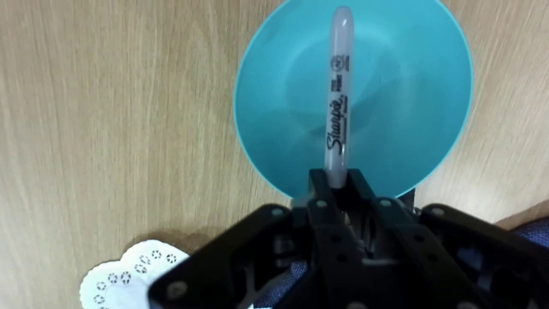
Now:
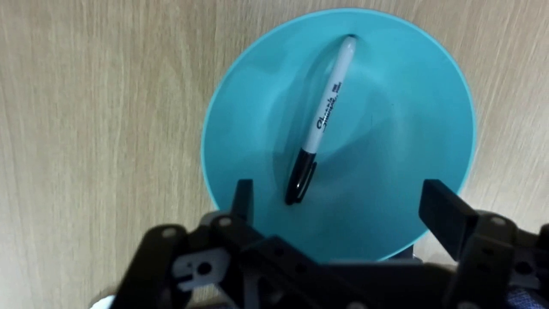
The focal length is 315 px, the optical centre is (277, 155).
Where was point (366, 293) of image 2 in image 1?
on the gripper
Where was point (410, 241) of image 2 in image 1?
[413, 185]
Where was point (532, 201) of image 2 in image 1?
[522, 157]
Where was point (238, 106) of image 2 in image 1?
[263, 64]
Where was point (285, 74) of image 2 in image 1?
[303, 36]
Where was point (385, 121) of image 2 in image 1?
[392, 82]
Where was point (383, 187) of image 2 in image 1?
[389, 142]
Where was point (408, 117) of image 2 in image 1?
[413, 78]
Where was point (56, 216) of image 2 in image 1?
[94, 168]
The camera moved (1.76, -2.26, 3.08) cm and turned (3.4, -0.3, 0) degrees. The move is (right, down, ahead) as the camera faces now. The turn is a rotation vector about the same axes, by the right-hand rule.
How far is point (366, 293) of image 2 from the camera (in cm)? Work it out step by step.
Same point in image 1: it moves with the camera, so can't triangulate
Depth ≈ 7.9 cm
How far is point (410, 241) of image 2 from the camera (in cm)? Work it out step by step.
Same point in image 1: (413, 185)
Lens distortion: small
Without the rotation = (413, 185) rotated by (-3.4, 0.3, 0) degrees = (416, 204)
Disparity in y = 204 - 241 = -37 px
Pixels from centre = 204 - 155 = 49 px
Depth = (focal length * move down - pixels from centre * move ahead) / disparity = (315 * (-2.26) - 49 * 3.08) / (-37) = (-711.9 - 150.92) / (-37) = -862.82 / (-37) = 23.3 cm
